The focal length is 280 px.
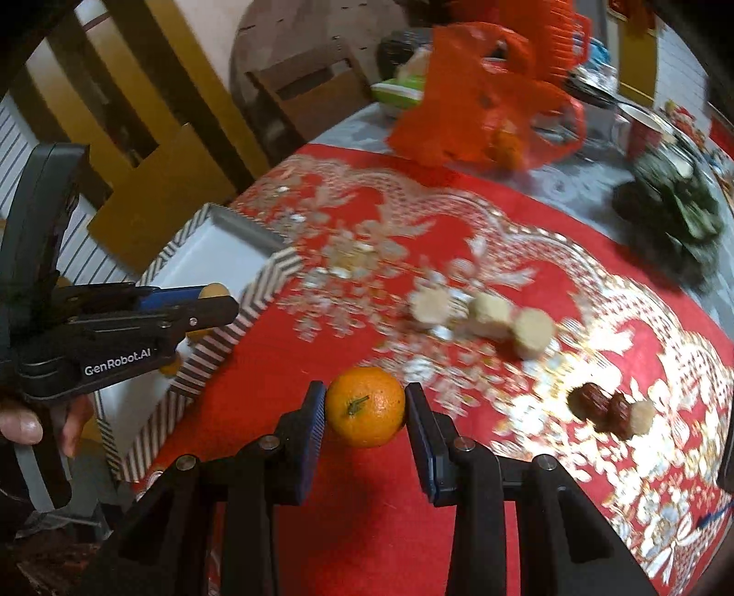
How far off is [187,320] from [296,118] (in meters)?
0.776

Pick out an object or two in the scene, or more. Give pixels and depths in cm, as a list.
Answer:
- mandarin [365, 405]: 10.1 cm

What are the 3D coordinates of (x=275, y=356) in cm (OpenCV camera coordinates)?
(-7.4, 3.5, 23.2)

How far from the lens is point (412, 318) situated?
0.215 metres

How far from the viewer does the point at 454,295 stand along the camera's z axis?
214 mm

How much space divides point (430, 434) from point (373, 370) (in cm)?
4.0

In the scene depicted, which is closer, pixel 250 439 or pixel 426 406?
pixel 426 406

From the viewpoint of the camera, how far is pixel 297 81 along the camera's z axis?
2.030 ft

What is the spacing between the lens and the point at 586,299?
0.585 ft

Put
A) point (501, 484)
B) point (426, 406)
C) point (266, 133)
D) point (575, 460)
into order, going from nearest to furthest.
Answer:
point (501, 484) < point (426, 406) < point (575, 460) < point (266, 133)

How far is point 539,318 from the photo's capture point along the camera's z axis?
0.166 metres

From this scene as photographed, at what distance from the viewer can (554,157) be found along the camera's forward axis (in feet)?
0.721

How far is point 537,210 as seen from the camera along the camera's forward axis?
0.232 m

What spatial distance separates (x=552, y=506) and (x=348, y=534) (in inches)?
6.15

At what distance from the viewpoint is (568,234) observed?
0.689 feet

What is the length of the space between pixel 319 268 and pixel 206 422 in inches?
7.22

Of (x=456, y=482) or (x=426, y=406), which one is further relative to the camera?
(x=426, y=406)

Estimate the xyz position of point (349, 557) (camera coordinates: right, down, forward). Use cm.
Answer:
(-0.9, 16.5, 14.0)
